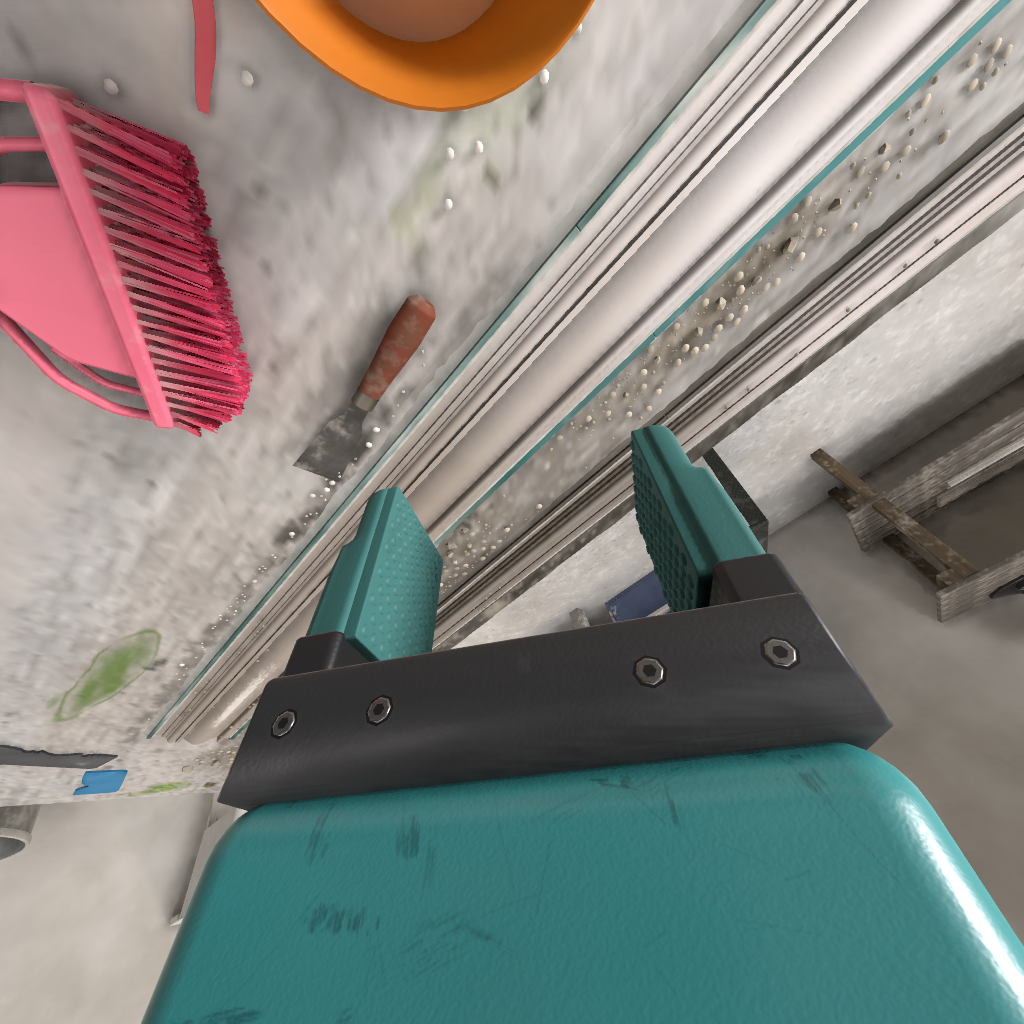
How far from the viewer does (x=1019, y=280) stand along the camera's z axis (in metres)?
1.527

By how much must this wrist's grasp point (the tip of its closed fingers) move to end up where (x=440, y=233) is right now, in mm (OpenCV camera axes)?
(-59, -211, 175)

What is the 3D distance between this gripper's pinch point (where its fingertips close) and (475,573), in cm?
50.0

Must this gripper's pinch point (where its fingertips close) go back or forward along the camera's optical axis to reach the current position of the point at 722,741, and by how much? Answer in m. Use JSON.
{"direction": "back", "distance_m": 0.081}

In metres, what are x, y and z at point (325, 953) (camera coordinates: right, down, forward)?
(-0.021, 0.050, 0.045)

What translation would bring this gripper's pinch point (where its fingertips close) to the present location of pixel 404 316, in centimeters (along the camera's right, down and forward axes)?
(-9.1, -15.6, 19.3)

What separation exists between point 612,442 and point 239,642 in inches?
23.78

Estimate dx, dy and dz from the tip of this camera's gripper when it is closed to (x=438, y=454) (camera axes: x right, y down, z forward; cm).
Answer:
(-8.3, -5.9, 29.9)

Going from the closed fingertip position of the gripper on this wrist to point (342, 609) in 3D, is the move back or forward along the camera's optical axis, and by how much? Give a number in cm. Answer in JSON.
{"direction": "back", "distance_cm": 4.0}

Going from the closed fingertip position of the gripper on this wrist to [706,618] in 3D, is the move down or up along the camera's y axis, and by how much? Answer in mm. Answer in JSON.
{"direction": "down", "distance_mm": 19}

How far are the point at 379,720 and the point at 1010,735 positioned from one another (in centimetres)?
266.9

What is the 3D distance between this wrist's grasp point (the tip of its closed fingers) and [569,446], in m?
0.373

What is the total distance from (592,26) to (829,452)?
2.343 metres

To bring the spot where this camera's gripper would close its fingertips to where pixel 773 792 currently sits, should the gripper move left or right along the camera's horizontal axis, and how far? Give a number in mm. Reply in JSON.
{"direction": "right", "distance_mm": 25}

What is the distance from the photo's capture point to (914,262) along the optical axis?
0.417 metres

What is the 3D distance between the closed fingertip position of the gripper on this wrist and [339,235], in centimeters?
28.8

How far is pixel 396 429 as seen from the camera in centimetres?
41.3

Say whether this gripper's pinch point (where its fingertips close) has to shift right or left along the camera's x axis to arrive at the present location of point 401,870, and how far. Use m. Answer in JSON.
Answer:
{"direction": "left", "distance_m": 0.017}

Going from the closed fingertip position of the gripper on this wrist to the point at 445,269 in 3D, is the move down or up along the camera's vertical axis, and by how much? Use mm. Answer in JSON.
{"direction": "up", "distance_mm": 195}

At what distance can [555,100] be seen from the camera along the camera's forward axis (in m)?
0.270
